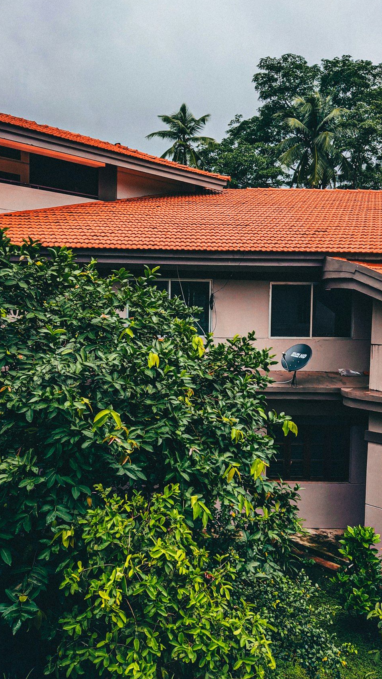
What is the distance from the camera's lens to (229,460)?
15.3 ft

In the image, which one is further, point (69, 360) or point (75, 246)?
point (75, 246)

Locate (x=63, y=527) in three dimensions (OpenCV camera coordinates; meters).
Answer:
(-1.16, 1.71, 3.97)

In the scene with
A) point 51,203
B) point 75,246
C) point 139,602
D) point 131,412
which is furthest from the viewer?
point 51,203

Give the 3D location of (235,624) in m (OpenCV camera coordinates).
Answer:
(0.40, 2.61, 3.98)

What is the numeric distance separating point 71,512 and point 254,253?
296 inches

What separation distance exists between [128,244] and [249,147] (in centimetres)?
2157

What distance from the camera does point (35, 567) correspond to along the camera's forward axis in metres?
4.16

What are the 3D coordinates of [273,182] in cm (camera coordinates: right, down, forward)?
(565, -1073, 2976)

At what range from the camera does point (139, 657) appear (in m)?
3.67

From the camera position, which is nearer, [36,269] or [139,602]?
[139,602]

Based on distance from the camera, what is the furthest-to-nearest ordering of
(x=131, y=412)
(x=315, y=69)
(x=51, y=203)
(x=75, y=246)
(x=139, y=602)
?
(x=315, y=69), (x=51, y=203), (x=75, y=246), (x=131, y=412), (x=139, y=602)

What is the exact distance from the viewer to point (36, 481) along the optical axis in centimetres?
396

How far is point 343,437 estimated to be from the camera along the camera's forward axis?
1072cm

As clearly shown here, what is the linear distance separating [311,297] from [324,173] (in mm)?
20867

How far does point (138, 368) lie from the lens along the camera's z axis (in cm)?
471

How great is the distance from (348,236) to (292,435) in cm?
516

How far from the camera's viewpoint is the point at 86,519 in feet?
13.3

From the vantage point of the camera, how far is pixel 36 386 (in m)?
4.13

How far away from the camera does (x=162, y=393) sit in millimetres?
4678

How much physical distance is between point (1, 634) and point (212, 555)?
303 cm

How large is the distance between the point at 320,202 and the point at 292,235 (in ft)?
15.6

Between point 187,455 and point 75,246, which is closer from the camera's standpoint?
point 187,455
